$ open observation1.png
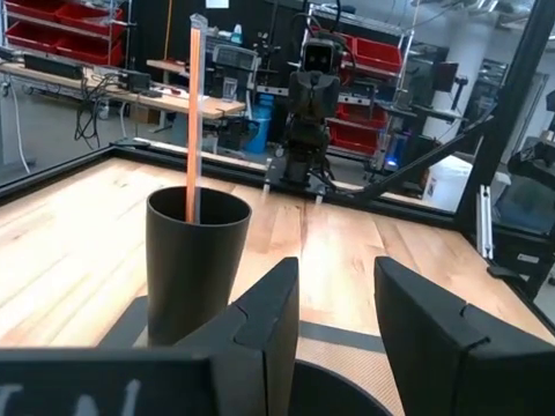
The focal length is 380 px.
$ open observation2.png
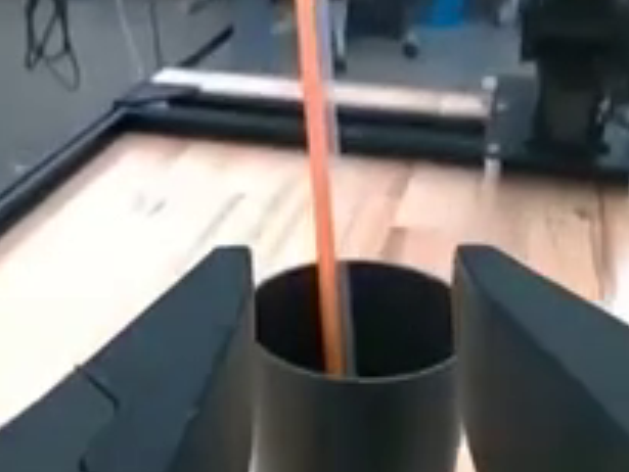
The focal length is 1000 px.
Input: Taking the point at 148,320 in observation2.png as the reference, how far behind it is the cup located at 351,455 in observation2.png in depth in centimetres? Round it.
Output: approx. 22 centimeters
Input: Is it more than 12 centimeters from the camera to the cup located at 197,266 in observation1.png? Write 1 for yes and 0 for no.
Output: 1
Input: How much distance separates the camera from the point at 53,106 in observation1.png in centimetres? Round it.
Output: approx. 421 centimeters
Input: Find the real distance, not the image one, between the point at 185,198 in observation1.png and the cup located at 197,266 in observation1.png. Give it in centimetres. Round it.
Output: approx. 7 centimeters
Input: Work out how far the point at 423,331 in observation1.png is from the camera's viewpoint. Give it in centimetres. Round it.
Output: approx. 7 centimeters
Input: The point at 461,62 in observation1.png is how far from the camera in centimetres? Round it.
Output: approx. 420 centimeters
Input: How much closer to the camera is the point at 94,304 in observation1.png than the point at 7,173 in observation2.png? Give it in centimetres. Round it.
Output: 258 centimeters
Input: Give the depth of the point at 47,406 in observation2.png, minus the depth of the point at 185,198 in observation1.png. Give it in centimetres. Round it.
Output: -24 centimeters
